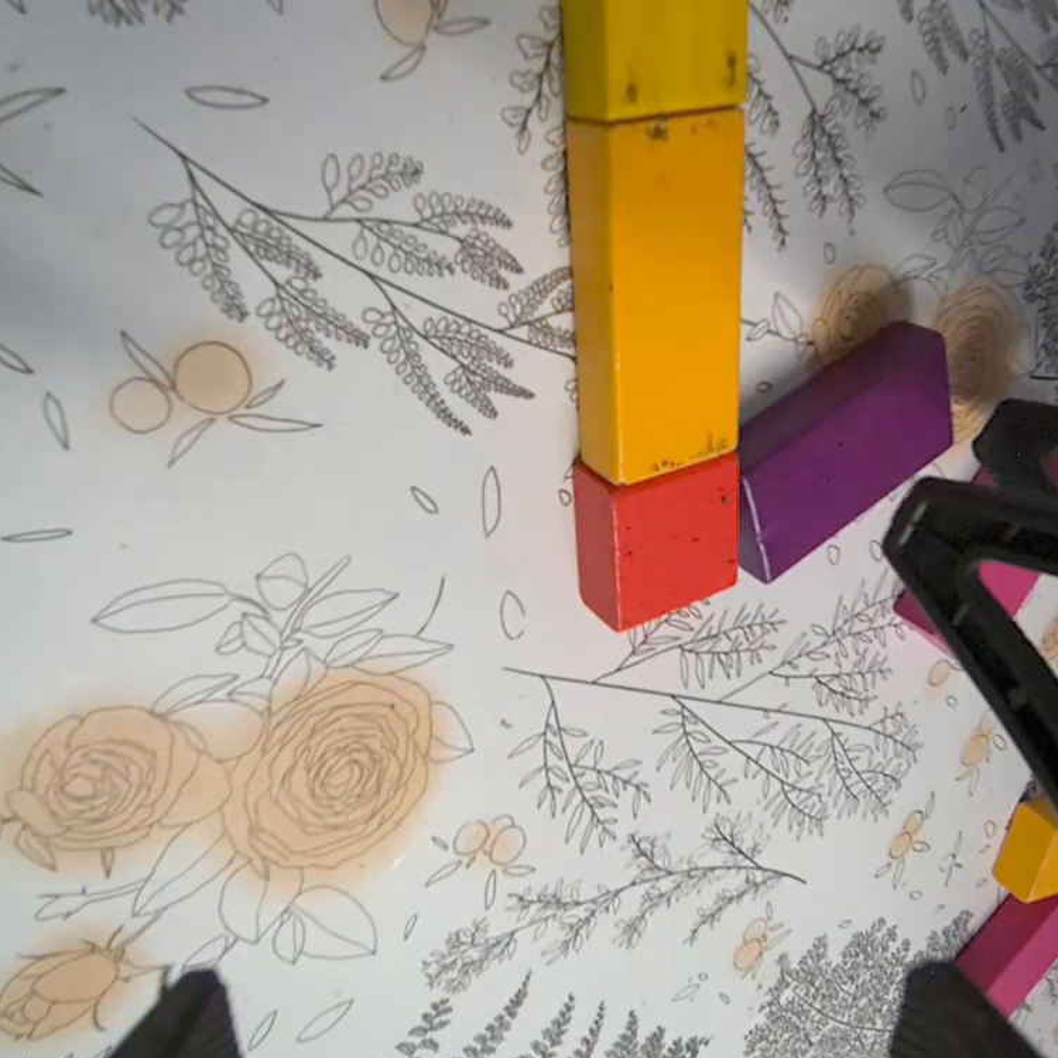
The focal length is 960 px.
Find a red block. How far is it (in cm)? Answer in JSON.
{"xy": [658, 530], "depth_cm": 18.4}
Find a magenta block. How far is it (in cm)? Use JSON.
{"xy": [1026, 937], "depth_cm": 34.0}
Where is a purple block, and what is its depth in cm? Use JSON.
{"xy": [856, 430], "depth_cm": 20.5}
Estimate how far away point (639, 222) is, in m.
0.160
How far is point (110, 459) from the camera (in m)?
0.143
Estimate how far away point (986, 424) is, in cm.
23.7
